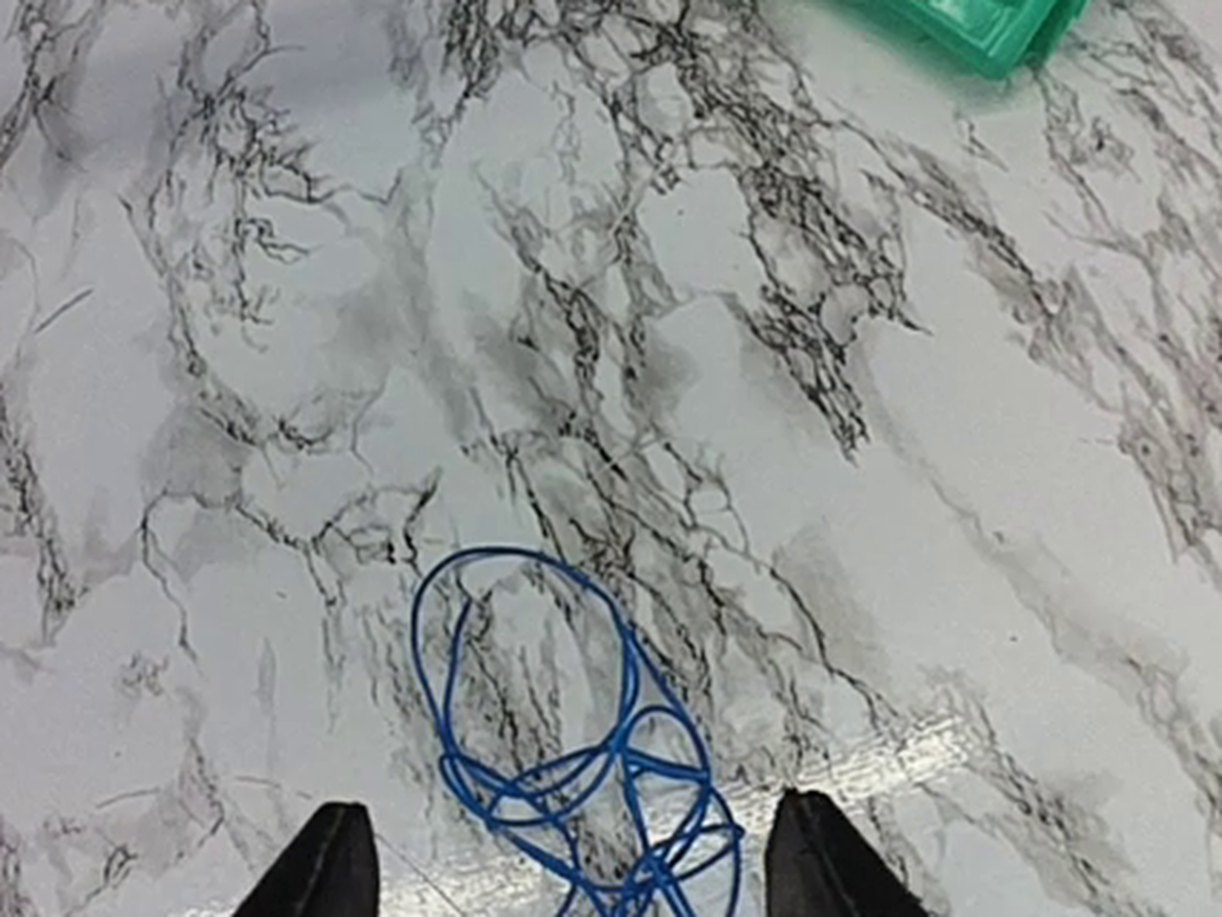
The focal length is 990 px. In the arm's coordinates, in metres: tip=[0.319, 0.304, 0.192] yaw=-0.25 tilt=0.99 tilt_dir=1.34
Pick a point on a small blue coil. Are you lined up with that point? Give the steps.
Small blue coil: at (527, 806)
Spot straight below the gripper: (585, 870)
Error right in the image: about -0.016 m
Error up in the image: about 0.019 m
Image right, in the arm's axes = (cos(yaw), sin(yaw)) = (cos(-0.25), sin(-0.25)) = (0.969, -0.247)
Image up, in the arm's axes = (-sin(yaw), cos(yaw)) = (0.247, 0.969)
Move = error right * image right + error up * image up = -0.016 * (0.969, -0.247) + 0.019 * (0.247, 0.969) = (-0.011, 0.022) m
Goal = tip + move = (0.319, 0.304) + (-0.011, 0.022) = (0.308, 0.326) m
Length of the move = sqrt((-0.011)^2 + 0.022^2) = 0.025 m
Lined up (within 0.02 m)? 0.025 >= 0.02, so no
